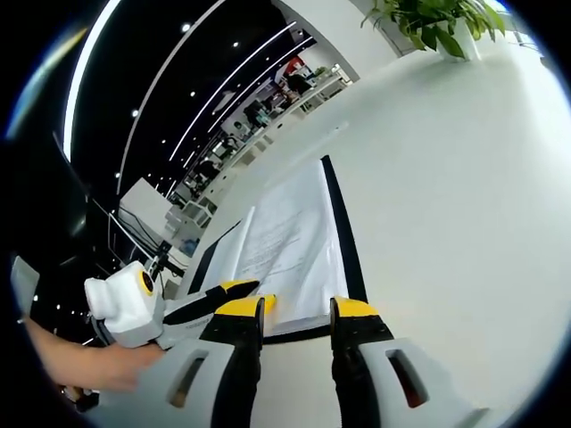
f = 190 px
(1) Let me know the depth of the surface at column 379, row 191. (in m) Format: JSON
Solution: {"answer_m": 0.197}
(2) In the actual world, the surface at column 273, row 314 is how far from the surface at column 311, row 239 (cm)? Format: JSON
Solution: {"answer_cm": 9.3}
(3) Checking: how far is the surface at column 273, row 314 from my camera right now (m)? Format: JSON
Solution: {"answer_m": 0.172}
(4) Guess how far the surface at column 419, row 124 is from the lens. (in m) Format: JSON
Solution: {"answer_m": 0.210}
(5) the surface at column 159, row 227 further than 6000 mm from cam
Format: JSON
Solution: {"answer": false}
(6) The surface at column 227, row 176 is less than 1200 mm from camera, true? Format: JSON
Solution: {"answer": false}
